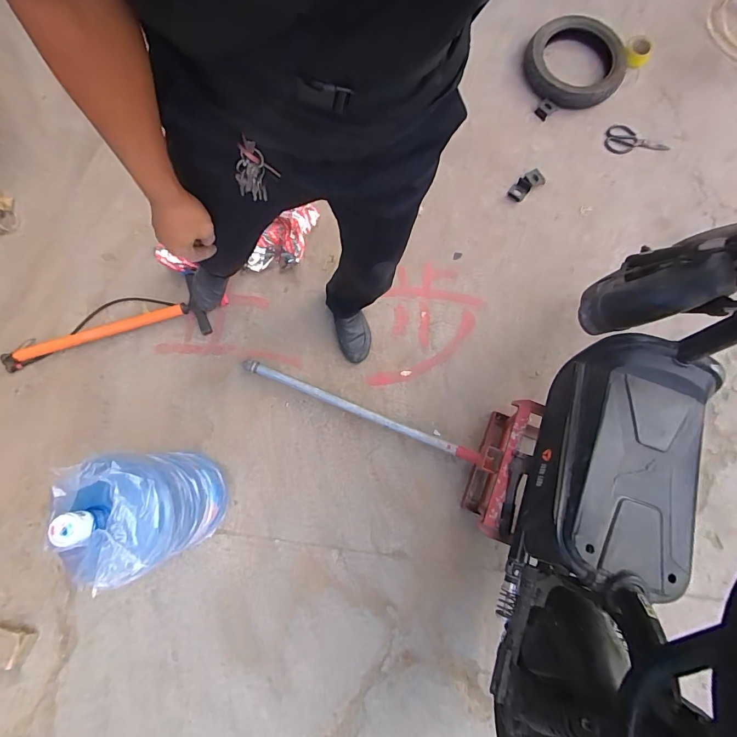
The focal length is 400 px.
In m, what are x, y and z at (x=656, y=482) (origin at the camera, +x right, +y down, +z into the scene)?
(0.561, 0.221, 0.774)

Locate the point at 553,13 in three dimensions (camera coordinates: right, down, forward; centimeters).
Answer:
(65.7, -126.1, 141.2)

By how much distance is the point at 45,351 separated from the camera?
1.230m

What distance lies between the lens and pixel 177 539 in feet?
2.860

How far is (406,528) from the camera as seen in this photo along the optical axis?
1.150 meters

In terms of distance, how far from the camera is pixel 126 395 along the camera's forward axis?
1.203 meters

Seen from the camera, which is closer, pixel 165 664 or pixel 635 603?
pixel 635 603

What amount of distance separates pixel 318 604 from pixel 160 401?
74.8cm

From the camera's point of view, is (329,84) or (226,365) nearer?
(329,84)

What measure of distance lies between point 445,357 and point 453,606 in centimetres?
72.5

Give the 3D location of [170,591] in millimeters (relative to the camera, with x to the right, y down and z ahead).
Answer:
(-559, 629, 1122)

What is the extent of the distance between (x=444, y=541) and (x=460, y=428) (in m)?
0.330

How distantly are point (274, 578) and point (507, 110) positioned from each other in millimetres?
1699

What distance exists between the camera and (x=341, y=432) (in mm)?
1206

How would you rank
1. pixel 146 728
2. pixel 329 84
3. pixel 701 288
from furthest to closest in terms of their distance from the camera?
pixel 146 728, pixel 701 288, pixel 329 84

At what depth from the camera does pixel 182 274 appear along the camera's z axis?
4.052ft

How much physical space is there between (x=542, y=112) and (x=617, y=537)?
135.8 cm

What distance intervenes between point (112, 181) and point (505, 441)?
149.8 cm

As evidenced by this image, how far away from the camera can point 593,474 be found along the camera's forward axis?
2.520 feet

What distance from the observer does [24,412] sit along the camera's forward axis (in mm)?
1204

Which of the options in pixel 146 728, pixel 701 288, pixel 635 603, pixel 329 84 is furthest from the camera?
pixel 146 728

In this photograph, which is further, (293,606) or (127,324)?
(127,324)

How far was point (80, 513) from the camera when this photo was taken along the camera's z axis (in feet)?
2.399
